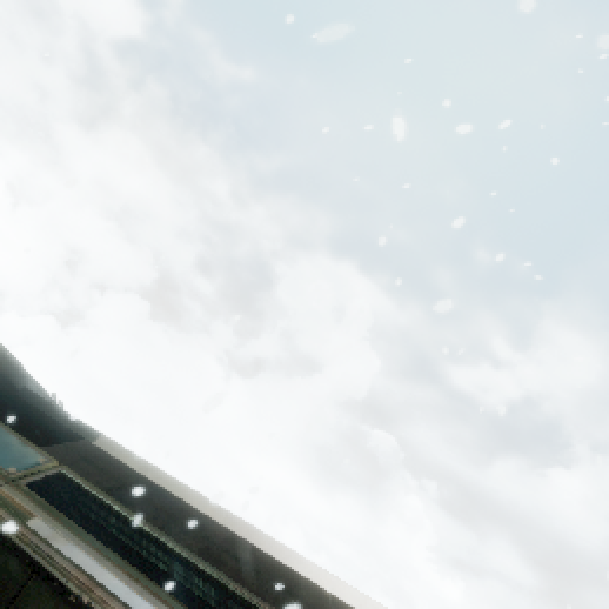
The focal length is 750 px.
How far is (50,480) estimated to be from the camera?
1460 centimetres

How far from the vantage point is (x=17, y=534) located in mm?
8216

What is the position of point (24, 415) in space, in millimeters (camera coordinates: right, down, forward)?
(-4523, 1663, 12216)

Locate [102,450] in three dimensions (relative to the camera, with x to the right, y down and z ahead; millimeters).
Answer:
(-3131, 2082, 11801)

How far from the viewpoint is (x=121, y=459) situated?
1190 cm

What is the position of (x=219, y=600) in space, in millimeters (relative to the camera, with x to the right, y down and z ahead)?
(-1434, 4393, 12807)

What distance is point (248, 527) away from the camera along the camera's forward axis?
35.3ft

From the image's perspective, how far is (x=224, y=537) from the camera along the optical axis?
10317 millimetres

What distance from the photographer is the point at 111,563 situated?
8134 mm

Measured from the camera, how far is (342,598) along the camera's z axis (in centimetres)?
994

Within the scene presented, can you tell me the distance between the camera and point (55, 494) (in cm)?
1479

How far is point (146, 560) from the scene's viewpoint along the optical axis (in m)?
13.7
